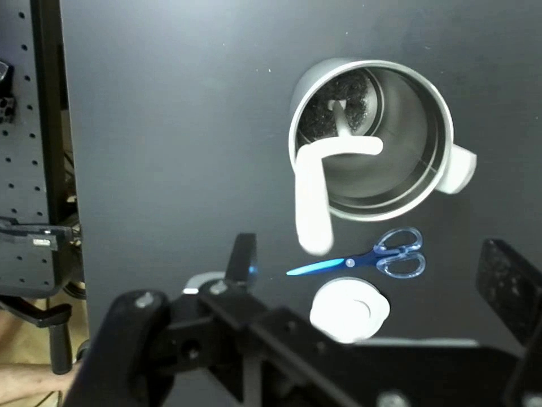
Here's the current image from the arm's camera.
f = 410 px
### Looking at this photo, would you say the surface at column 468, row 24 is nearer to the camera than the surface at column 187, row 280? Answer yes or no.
yes

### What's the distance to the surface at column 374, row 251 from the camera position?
477 millimeters

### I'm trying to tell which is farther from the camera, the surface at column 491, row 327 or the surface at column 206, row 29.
the surface at column 491, row 327

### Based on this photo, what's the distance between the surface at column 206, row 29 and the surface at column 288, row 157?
153 millimeters

